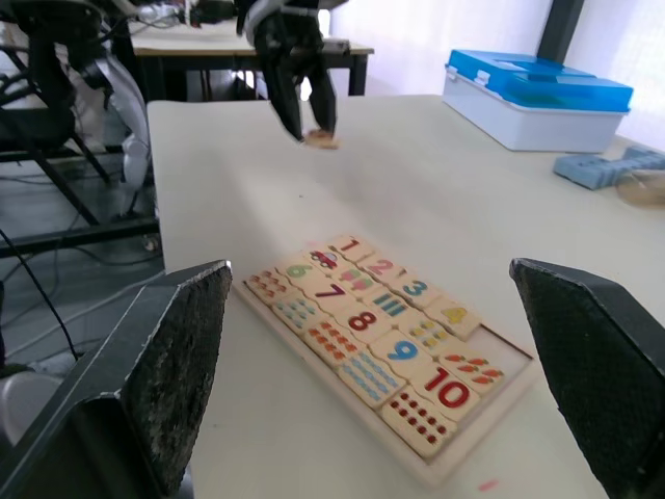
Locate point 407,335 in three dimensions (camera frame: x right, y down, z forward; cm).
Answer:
(5.2, 5.9, 27.8)

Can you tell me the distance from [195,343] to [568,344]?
7.2cm

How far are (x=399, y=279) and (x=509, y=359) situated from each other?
0.331 ft

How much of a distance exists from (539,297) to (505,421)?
0.566ft

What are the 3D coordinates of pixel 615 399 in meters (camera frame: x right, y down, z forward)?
(0.047, 0.025, 0.066)

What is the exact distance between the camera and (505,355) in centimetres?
26.8

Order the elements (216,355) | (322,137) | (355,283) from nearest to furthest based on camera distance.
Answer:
(216,355) < (355,283) < (322,137)

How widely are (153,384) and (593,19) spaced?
1.085 m

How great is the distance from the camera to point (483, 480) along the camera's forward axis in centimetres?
20.0

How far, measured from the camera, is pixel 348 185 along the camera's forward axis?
1.556 feet

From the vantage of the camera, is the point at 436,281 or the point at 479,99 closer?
the point at 436,281

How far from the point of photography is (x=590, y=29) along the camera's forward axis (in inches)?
33.09

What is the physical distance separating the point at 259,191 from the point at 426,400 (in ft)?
0.981

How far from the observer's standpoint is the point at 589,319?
7.2 cm

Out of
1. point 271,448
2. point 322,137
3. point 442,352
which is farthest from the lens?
point 322,137

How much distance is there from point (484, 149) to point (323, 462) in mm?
533

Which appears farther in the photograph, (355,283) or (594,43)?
(594,43)

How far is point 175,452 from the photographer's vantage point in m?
0.067

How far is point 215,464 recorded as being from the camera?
20.3cm

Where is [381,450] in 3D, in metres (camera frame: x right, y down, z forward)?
(0.026, 0.106, 0.212)

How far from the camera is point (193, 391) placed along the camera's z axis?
7.6 centimetres

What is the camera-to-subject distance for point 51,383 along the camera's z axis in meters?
0.377

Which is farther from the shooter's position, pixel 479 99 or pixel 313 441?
pixel 479 99
